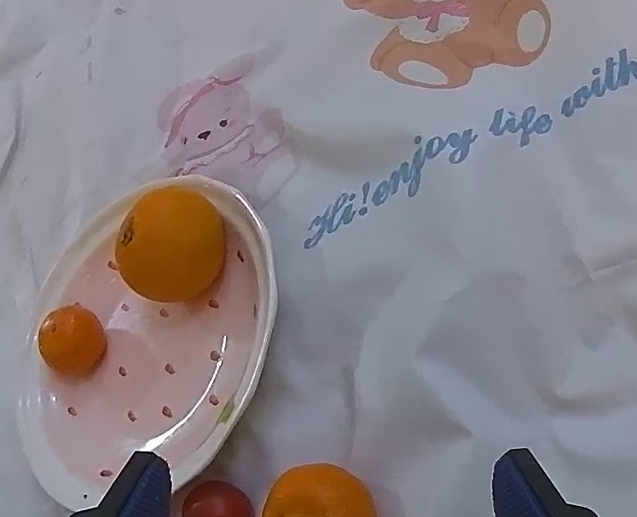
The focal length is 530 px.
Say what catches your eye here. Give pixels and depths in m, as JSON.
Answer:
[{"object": "printed bear", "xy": [454, 11], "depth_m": 0.271}]

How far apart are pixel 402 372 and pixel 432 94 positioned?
0.139 meters

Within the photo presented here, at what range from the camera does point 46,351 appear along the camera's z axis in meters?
0.285

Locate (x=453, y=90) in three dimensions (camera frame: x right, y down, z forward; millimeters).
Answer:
(66, -85, 249)

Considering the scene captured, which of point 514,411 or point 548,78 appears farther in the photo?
point 548,78

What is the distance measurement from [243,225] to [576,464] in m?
0.193

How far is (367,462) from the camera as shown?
197 mm

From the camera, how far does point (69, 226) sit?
1.202 feet

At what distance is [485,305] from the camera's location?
193 millimetres

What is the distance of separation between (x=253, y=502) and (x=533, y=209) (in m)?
0.175

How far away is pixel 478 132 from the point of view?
22.7 centimetres

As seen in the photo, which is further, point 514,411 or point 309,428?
point 309,428

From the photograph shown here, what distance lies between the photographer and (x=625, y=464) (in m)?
0.148

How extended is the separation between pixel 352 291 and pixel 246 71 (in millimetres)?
190

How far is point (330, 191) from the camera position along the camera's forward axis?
0.264m

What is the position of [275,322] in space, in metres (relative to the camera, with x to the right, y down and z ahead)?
(-0.021, 0.031, 0.251)

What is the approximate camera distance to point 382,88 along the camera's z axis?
0.269 meters

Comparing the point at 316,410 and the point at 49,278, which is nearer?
the point at 316,410
